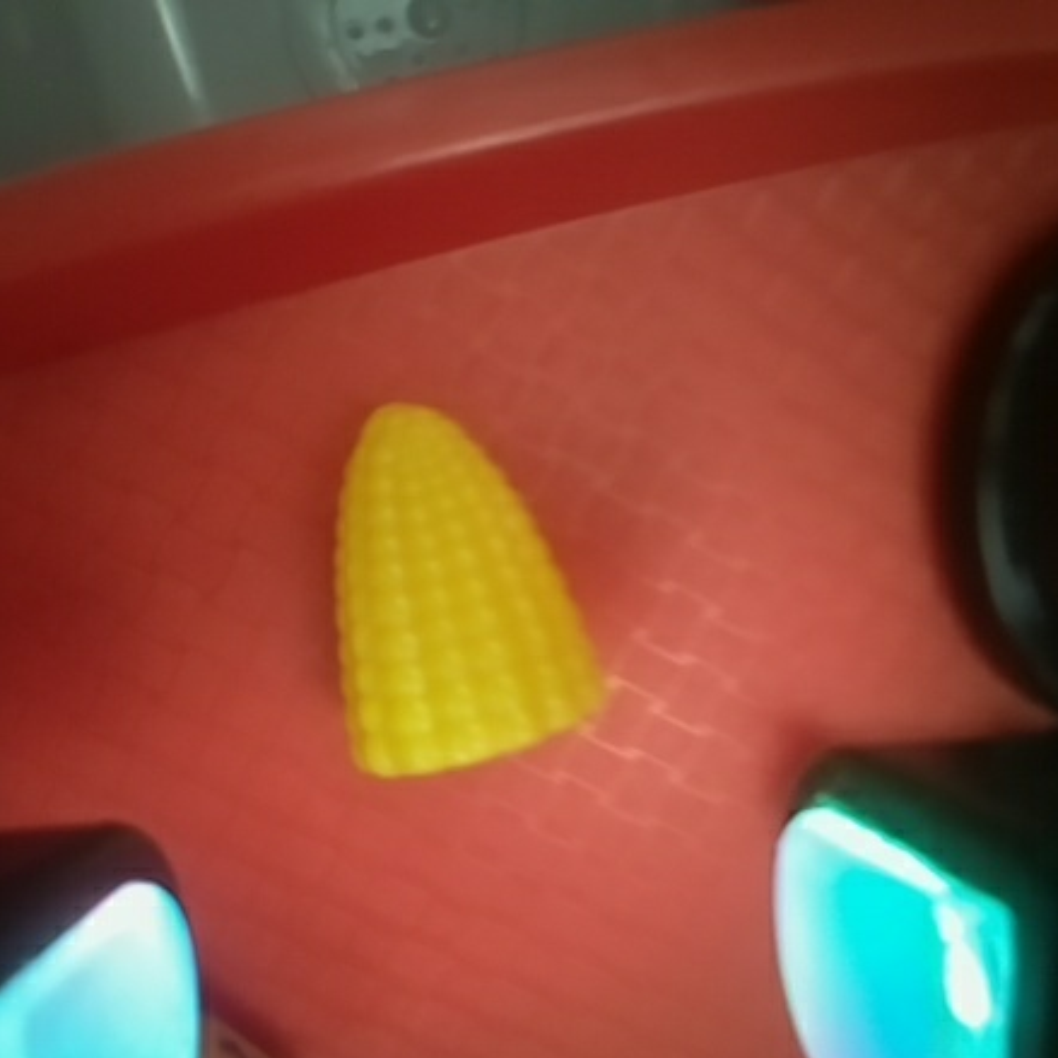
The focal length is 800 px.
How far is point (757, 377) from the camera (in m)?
0.113
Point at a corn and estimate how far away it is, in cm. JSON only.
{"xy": [454, 603], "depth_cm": 8.6}
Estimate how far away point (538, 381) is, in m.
0.109
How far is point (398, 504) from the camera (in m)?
0.090
